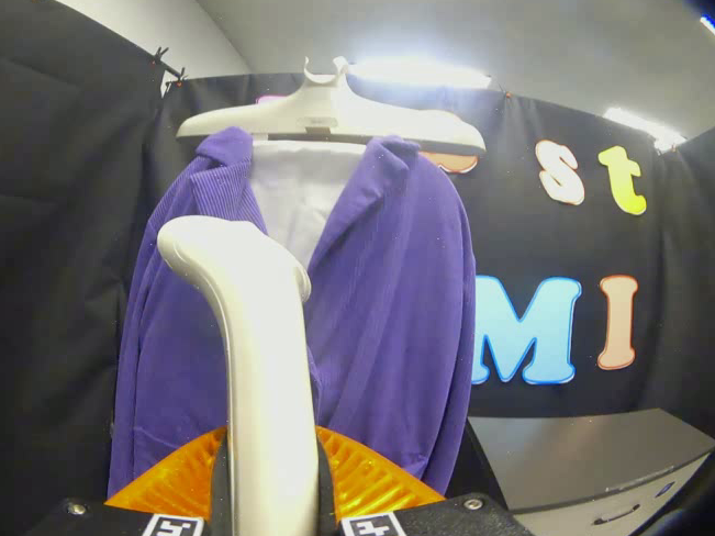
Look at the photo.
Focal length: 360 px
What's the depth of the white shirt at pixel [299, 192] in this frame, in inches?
Roughly 14.4 in.
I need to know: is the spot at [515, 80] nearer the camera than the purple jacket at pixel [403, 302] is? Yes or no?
No.
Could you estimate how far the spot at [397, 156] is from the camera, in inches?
Roughly 13.7 in.
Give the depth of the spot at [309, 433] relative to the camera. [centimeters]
Roughly 10.7 cm.
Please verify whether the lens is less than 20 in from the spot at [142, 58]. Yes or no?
No.
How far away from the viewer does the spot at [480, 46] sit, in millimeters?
Roughly 2195 mm.
